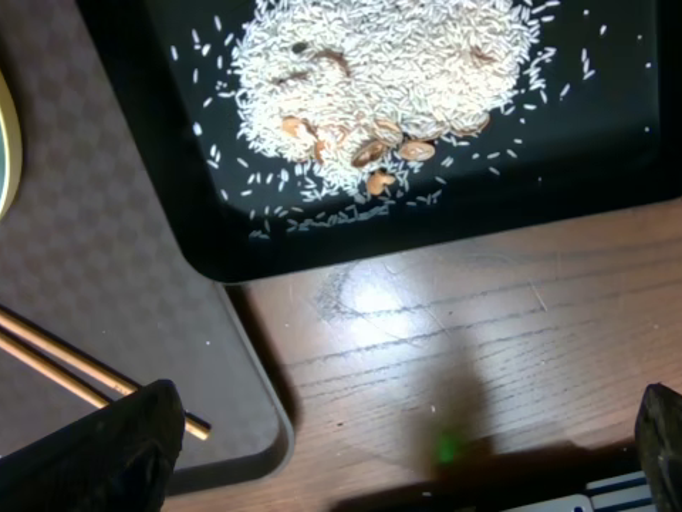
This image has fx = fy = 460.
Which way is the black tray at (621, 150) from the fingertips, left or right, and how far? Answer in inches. 4.6 in to the right.
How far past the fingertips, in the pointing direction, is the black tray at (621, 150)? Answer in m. Approx. 0.180 m.
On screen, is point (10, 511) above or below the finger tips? Below.
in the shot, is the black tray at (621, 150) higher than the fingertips Yes.
